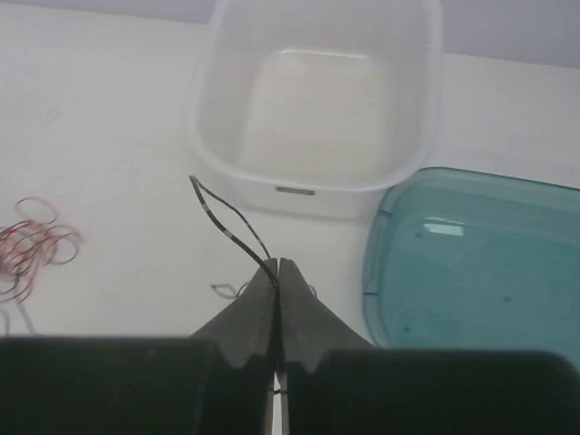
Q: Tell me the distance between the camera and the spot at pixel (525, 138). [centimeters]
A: 66 centimetres
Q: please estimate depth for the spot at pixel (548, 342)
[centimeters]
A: 54 centimetres
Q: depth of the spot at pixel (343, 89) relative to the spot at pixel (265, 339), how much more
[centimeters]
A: 62 centimetres
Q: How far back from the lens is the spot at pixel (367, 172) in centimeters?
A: 64 centimetres
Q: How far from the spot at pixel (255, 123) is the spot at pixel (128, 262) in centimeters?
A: 28 centimetres
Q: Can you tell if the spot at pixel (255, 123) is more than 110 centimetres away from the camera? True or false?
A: False
